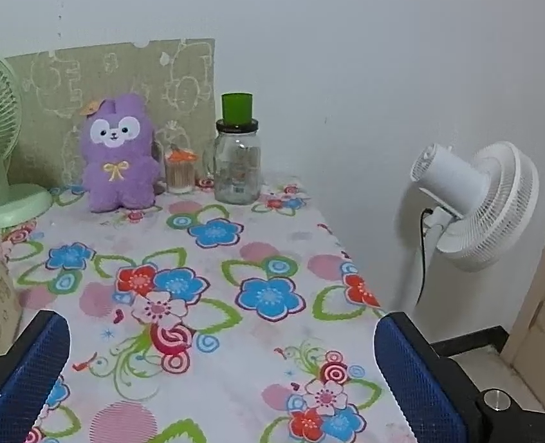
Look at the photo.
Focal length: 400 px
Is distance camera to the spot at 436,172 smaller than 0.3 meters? no
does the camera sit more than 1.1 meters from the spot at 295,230 no
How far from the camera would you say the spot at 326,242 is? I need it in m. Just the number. 0.589
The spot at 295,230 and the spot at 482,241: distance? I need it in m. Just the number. 0.384
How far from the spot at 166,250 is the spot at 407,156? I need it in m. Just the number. 0.616
